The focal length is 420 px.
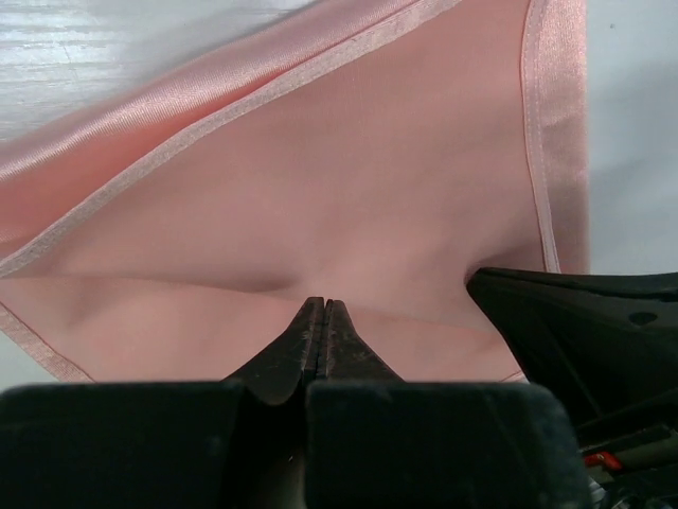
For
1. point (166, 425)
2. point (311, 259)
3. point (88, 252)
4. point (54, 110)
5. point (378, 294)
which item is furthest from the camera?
point (378, 294)

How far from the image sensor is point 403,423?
0.104ft

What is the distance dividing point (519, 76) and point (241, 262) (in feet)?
0.463

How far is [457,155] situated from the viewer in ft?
0.593

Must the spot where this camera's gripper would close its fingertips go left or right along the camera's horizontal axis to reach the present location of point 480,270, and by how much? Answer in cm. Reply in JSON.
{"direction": "right", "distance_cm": 7.6}

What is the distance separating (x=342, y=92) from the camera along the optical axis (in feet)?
0.499

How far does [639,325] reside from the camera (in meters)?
0.146

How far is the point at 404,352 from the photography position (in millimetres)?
226

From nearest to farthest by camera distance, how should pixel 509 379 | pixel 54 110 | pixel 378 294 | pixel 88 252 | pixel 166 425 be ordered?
pixel 166 425, pixel 54 110, pixel 88 252, pixel 378 294, pixel 509 379

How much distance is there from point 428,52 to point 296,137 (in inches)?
2.37

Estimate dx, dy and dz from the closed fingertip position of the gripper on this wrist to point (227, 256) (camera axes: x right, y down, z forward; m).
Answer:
(-0.039, -0.018, 0.013)

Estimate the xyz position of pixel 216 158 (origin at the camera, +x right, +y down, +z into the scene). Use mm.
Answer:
(-44, -36, 147)

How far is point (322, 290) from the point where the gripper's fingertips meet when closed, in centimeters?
3.9

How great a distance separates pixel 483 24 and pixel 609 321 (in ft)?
0.404

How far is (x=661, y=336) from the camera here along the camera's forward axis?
5.43 inches

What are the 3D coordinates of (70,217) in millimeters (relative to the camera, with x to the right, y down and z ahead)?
(-91, -14, 137)

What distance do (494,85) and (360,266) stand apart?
0.315 feet

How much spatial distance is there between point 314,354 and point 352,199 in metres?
0.094

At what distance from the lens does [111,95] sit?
128 mm

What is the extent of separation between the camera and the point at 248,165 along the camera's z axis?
0.152 meters

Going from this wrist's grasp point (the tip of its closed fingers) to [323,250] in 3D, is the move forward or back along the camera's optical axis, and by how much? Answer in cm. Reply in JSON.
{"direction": "forward", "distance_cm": 3.0}

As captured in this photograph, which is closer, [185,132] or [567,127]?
[185,132]

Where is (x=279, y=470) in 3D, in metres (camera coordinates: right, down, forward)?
(-0.009, 0.030, 0.058)

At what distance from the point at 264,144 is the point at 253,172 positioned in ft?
0.035

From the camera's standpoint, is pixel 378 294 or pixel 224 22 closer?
pixel 224 22

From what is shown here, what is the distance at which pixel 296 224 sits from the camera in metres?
0.168

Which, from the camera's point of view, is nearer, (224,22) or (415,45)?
(224,22)
